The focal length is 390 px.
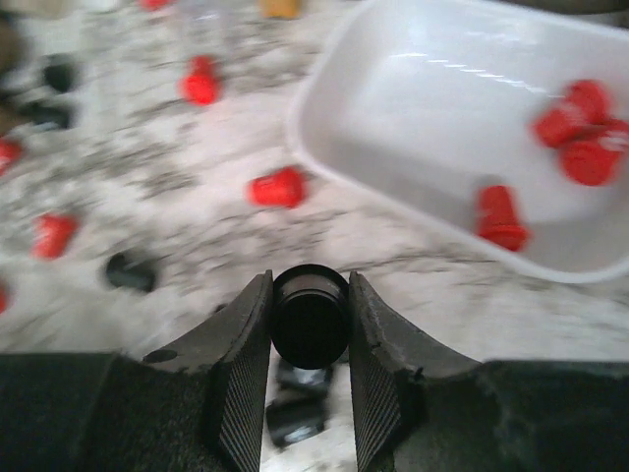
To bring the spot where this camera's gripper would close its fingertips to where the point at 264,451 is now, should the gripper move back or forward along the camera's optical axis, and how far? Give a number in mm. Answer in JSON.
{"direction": "back", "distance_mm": 101}

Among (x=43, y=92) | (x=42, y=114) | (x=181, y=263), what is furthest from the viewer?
(x=43, y=92)

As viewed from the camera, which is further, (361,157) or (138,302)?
(138,302)

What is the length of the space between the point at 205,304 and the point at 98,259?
0.140m

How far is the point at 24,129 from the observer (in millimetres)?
481

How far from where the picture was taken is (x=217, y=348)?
0.248 feet

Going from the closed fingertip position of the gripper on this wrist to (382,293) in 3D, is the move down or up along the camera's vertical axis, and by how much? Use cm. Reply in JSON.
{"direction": "down", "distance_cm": 2.6}

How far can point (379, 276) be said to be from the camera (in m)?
0.310

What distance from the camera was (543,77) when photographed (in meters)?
0.290

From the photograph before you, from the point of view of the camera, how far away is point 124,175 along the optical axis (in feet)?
1.361

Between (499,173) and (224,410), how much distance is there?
1.029ft

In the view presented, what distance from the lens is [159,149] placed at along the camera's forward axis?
40.8 centimetres

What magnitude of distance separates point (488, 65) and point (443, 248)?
0.152 m

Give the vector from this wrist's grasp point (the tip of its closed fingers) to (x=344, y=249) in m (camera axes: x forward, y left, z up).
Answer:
(0.175, -0.029, 0.009)

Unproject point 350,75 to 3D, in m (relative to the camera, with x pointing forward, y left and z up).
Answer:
(0.330, -0.029, 0.140)

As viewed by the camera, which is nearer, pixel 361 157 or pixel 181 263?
pixel 361 157

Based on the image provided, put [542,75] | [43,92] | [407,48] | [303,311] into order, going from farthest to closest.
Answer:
[43,92], [407,48], [542,75], [303,311]

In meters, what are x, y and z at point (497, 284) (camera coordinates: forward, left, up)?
(0.284, -0.134, -0.034)

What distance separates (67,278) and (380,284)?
32.9 cm

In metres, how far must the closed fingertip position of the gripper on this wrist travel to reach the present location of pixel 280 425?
0.092

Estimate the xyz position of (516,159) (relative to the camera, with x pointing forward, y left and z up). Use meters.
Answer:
(0.297, -0.155, 0.061)

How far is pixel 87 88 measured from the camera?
0.465 metres

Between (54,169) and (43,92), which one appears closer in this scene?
(54,169)

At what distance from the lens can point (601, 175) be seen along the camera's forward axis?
25.7 centimetres

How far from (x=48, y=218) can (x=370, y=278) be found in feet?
1.084

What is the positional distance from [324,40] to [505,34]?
17.2 centimetres

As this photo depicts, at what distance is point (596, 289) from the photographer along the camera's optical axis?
26.5cm
